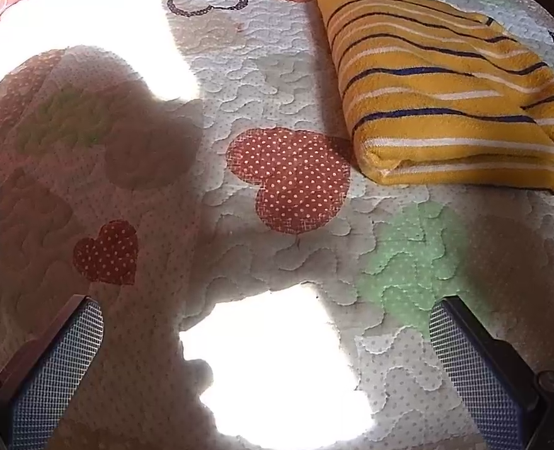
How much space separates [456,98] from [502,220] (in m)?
0.09

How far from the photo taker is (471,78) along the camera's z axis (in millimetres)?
245

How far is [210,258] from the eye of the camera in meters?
0.21

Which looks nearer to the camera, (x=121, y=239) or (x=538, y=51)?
(x=121, y=239)

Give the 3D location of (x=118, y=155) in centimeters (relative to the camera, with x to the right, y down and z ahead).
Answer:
(-11.3, -4.7, 25.6)

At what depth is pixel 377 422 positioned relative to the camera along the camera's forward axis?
0.17m

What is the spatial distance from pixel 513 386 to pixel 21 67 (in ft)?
1.45

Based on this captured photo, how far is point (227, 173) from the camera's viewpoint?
0.26 meters

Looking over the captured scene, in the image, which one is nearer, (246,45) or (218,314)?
(218,314)

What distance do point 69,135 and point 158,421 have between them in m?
0.22

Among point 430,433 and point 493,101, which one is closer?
point 430,433

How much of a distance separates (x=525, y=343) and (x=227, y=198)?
0.21m

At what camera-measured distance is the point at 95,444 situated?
0.15 meters

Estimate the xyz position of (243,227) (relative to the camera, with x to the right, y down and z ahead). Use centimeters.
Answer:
(-2.0, 0.2, 23.0)

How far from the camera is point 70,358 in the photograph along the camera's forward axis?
89 millimetres

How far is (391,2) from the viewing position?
30.7cm

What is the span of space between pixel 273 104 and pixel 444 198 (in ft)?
0.50

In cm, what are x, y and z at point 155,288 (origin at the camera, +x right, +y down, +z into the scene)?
(-6.4, 3.5, 19.8)

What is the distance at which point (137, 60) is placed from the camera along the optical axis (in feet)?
1.09

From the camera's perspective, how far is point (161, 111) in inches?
11.33

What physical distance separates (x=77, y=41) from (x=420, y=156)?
1.186ft

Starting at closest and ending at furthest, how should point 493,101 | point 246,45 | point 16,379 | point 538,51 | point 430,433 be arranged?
point 16,379
point 430,433
point 493,101
point 246,45
point 538,51

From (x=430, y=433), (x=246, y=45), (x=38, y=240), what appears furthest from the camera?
(x=246, y=45)
